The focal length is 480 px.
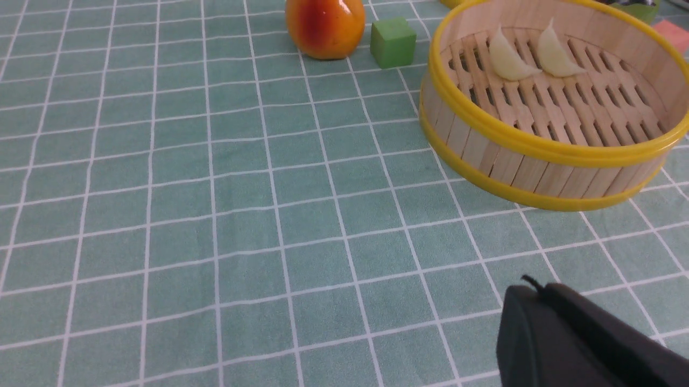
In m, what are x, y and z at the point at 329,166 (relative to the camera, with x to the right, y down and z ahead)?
(-0.016, -0.028, 0.411)

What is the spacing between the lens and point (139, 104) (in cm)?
45.6

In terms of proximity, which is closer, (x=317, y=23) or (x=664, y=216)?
(x=664, y=216)

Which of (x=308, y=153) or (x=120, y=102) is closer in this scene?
(x=308, y=153)

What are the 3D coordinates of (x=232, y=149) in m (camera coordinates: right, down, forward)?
(-0.099, -0.043, 0.422)

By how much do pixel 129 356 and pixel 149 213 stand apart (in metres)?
0.113

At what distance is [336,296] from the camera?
1.102 feet

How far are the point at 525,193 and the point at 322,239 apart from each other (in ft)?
0.535

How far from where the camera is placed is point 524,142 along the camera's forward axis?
1.152 ft

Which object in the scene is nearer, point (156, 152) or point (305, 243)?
point (305, 243)

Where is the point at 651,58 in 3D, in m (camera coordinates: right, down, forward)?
(0.276, -0.128, 0.443)

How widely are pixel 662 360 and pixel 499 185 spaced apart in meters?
0.313

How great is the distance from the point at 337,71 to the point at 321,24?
50 millimetres

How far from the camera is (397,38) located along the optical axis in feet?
1.564

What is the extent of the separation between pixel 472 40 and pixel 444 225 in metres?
0.216

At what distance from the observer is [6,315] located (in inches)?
12.75

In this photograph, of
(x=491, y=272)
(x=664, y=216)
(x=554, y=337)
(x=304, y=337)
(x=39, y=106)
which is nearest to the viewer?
(x=554, y=337)

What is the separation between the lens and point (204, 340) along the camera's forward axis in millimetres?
315

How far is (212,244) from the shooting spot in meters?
0.361

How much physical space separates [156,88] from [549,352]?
46.0 centimetres

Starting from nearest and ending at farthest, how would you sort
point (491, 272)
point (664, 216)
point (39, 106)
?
point (491, 272), point (664, 216), point (39, 106)

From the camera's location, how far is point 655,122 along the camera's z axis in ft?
1.370

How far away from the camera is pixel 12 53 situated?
0.500 m
